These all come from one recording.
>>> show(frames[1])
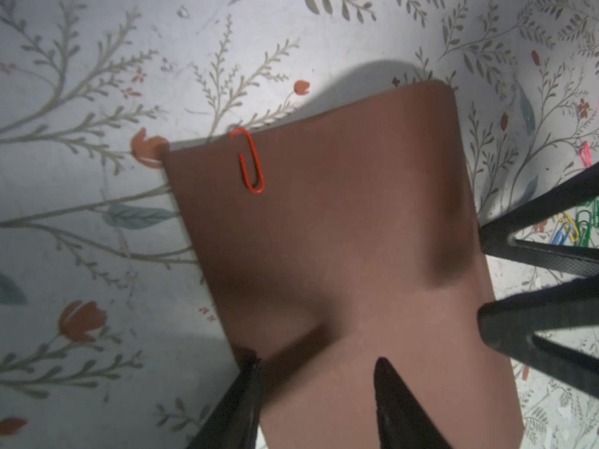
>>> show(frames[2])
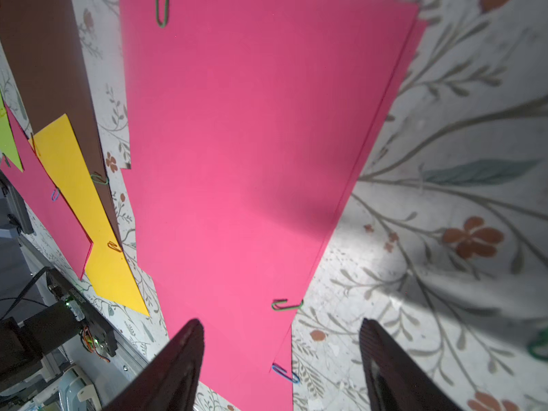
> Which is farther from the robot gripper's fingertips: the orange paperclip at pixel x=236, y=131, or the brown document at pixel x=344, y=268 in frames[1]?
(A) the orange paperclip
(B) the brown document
A
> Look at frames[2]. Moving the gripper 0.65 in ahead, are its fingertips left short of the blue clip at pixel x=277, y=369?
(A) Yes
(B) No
A
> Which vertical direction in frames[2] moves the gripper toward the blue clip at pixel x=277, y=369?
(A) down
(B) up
A
